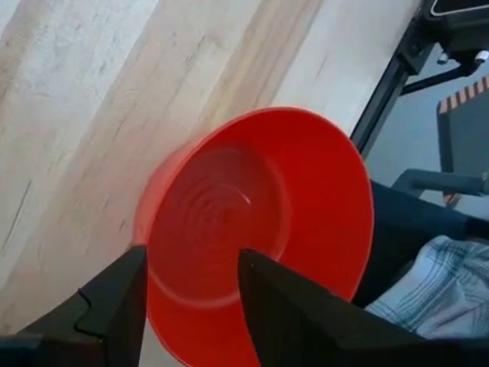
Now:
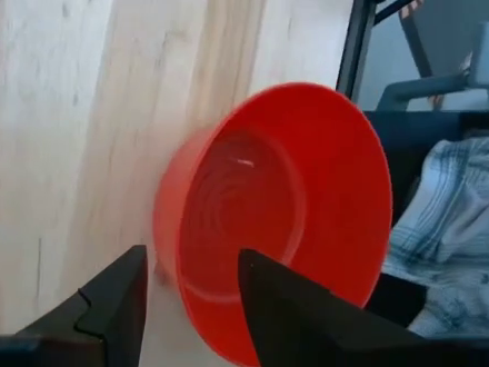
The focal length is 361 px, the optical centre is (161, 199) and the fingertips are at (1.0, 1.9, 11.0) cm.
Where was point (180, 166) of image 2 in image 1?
[175, 159]
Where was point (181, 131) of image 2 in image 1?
[191, 130]
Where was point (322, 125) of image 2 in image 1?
[322, 163]
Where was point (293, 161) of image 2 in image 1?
[286, 189]
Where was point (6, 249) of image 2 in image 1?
out of view
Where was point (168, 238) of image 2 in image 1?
[144, 226]
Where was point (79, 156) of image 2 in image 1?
[90, 118]
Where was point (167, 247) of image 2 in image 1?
[142, 235]
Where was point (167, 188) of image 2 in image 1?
[158, 176]
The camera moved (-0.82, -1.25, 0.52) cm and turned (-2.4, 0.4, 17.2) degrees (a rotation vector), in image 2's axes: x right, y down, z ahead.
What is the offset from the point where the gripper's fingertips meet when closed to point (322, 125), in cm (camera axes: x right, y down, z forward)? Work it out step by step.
In image 1: (322, 163)
Lens distortion: small
Without the rotation = (322, 163) rotated by (2.4, -0.4, -17.2) degrees = (300, 102)
Shift in y = 102 - 125 = -23 px
Pixels from centre = 102 - 199 = -97 px
Depth = (focal length * move down - pixels from centre * move ahead) / shift = (361 * (-1.25) - (-97) * 0.52) / (-23) = (-451.25 - (-50.44)) / (-23) = -400.81 / (-23) = 17.4 cm
Right of the camera = (x - centre x) * depth / focal length = (322 - 161) * 17.4 / 361 = 7.8 cm
Down from the camera = (y - centre y) * depth / focal length = (125 - 199) * 17.4 / 361 = -3.6 cm
Offset = (right, down, depth) - fingertips = (7.8, -3.6, 17.4) - (1.0, 1.9, 11.0) = (6.8, -5.5, 6.4) cm
Between the fingers? no
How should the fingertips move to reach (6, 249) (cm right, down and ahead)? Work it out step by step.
In image 1: out of view, so can't triangulate
Estimated depth ~ 14.1 cm
Right of the camera = (x - centre x) * depth / focal length = (6 - 161) * 14.1 / 361 = -6.1 cm
Down from the camera = (y - centre y) * depth / focal length = (249 - 199) * 14.1 / 361 = 2.0 cm
Offset = (right, down, depth) - fingertips = (-6.1, 2.0, 14.1) - (1.0, 1.9, 11.0) = (-7.1, 0.1, 3.1) cm
Between the fingers? no
